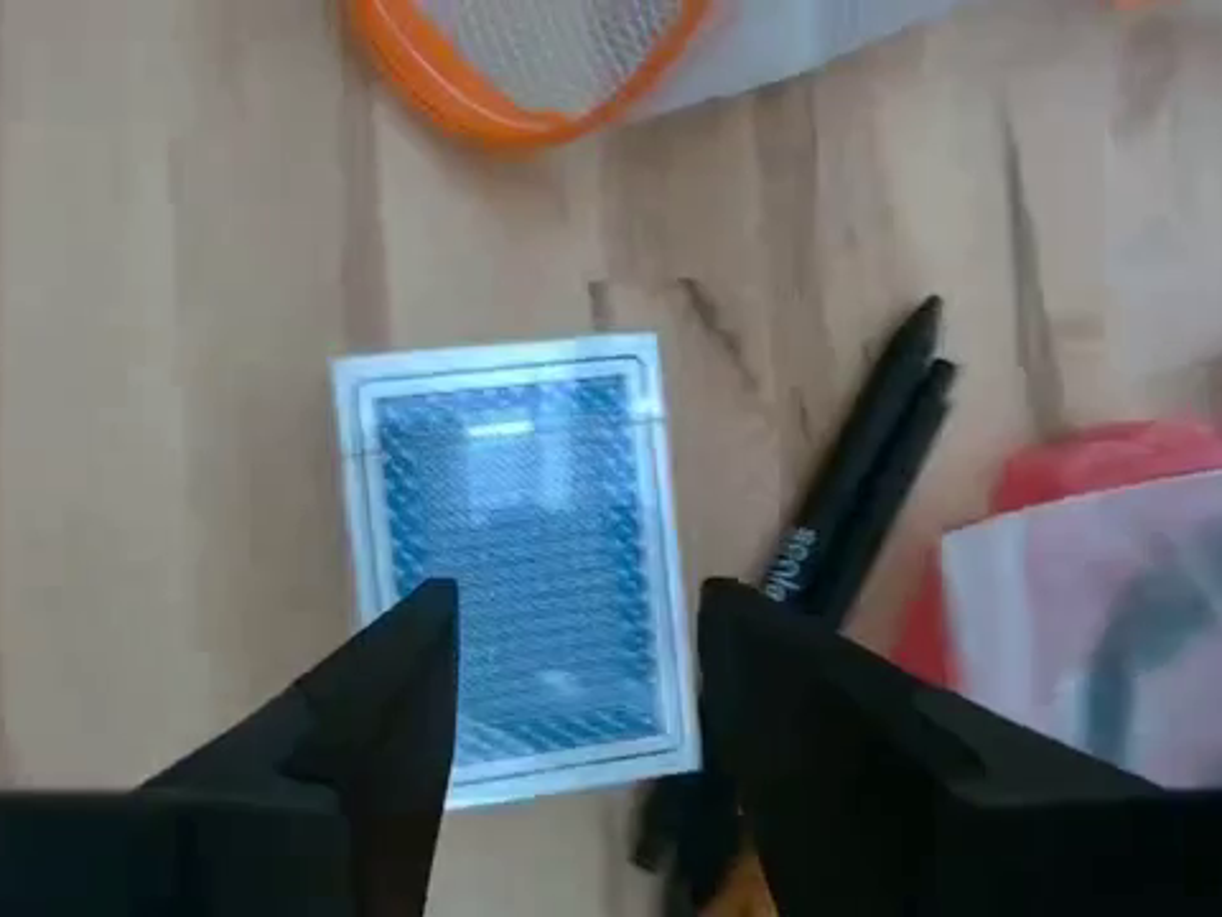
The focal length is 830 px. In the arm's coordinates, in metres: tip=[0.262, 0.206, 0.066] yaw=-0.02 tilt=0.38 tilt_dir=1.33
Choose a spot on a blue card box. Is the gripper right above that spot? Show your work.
Blue card box: at (515, 551)
Where the gripper would land: (525, 558)
Error right in the image ≈ -0.002 m
Error up in the image ≈ 0.001 m
Image right, in the arm's axes = (cos(yaw), sin(yaw)) = (cos(-0.02), sin(-0.02)) = (1.000, -0.020)
Image up, in the arm's axes = (-sin(yaw), cos(yaw)) = (0.020, 1.000)
Move = error right × image right + error up × image up = -0.002 × (1.000, -0.020) + 0.001 × (0.020, 1.000) = (-0.002, 0.001) m
Goal = tip + move = (0.262, 0.206) + (-0.002, 0.001) = (0.260, 0.207) m
Length of the move = √((-0.002)² + 0.001²) = 0.002 m
Lined up (within 0.02 m)? 0.002 < 0.02, so yes
